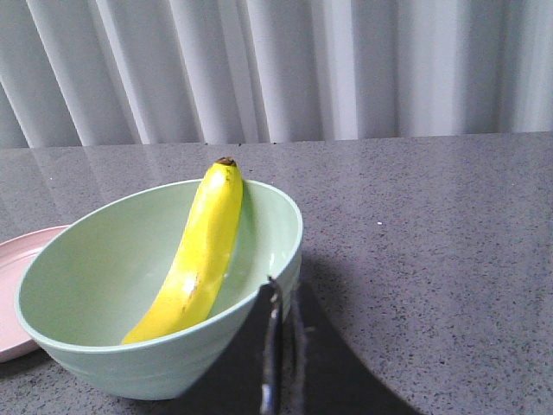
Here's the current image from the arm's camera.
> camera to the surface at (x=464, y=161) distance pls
563 millimeters
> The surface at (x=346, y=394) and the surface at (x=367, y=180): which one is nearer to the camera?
The surface at (x=346, y=394)
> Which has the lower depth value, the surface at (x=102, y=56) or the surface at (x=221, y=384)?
The surface at (x=221, y=384)
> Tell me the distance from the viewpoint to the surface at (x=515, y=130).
637 millimeters
